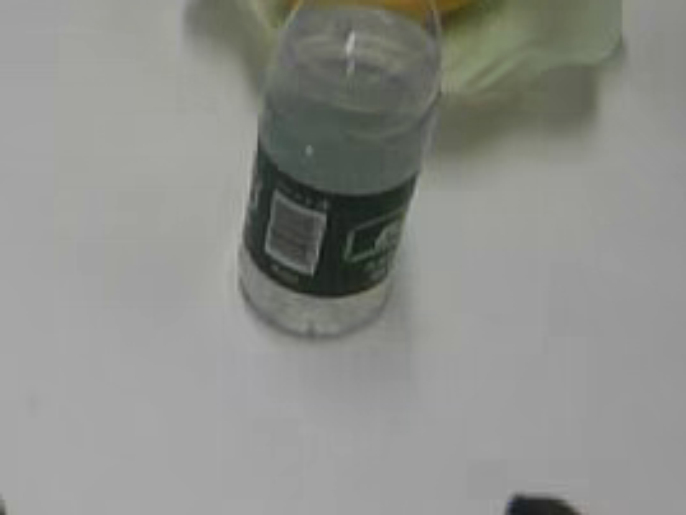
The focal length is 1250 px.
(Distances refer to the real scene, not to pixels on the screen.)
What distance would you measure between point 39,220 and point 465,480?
190mm

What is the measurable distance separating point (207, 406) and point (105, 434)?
37mm

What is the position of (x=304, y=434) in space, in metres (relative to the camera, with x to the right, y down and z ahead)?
(-0.013, 0.061, 0.430)

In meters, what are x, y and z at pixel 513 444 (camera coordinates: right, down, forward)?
(0.058, 0.065, 0.442)

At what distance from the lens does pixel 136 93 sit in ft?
1.784

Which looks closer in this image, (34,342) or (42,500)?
(42,500)

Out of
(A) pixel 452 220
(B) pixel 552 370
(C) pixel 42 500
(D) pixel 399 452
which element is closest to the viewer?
(C) pixel 42 500

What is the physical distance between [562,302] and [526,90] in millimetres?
132

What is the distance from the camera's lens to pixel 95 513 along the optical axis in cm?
39.5

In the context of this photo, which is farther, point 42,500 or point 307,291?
point 307,291

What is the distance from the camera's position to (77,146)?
51.5 centimetres

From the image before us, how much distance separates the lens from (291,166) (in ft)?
1.321

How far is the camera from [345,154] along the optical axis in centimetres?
39.4

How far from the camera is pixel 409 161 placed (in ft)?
1.334

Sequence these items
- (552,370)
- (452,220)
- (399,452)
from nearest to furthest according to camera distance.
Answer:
(399,452) → (552,370) → (452,220)

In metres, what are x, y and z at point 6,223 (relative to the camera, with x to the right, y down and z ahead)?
(-0.131, -0.013, 0.477)

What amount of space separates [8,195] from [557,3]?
0.924 feet

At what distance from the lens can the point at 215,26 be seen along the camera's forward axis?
1.922ft

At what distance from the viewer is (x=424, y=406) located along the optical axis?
1.466 ft

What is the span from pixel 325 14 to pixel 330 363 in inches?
5.22

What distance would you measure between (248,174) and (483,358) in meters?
0.125

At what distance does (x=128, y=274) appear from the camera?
468 millimetres
